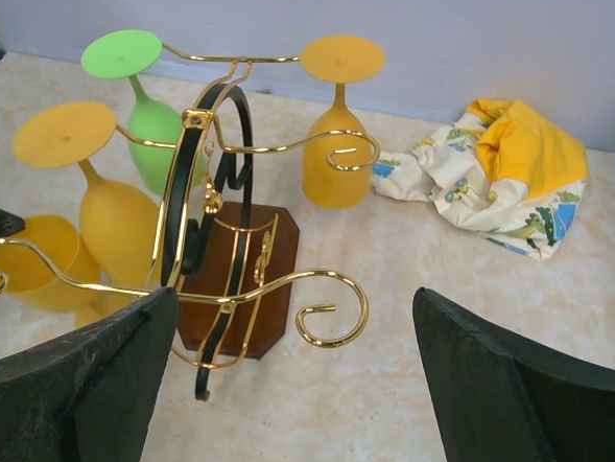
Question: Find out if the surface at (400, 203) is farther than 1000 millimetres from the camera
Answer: Nope

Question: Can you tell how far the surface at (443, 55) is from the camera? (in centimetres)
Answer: 63.1 centimetres

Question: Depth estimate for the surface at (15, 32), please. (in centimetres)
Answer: 77.8 centimetres

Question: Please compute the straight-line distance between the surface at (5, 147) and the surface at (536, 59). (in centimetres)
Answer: 82.9 centimetres

